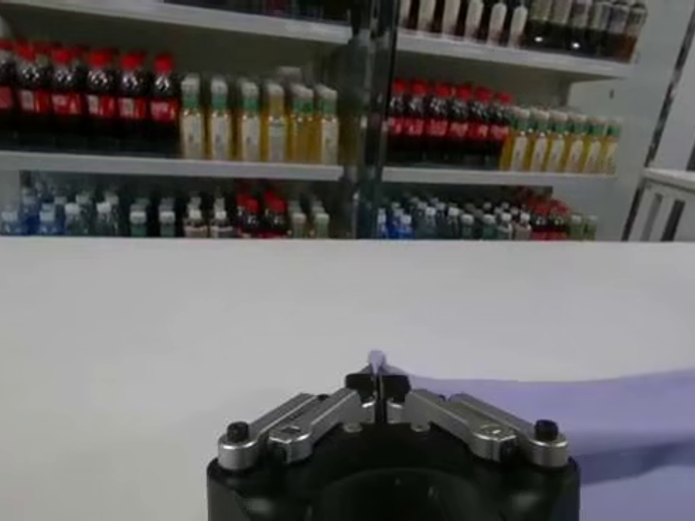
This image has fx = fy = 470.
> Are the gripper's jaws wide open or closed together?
The jaws are closed together.
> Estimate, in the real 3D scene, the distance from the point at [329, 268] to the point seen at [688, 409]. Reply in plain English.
Best guess: 31.7 cm.
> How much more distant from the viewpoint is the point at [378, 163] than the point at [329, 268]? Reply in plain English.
77.4 cm.
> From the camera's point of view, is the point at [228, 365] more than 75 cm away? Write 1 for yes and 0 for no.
0
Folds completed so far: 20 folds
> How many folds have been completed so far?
20 folds
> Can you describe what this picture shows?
A black and silver gripper pinches a piece of light purple fabric over a white table, with shelves of bottled drinks behind it.
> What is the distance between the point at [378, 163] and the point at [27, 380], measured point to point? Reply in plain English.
Estimated: 106.6 cm.
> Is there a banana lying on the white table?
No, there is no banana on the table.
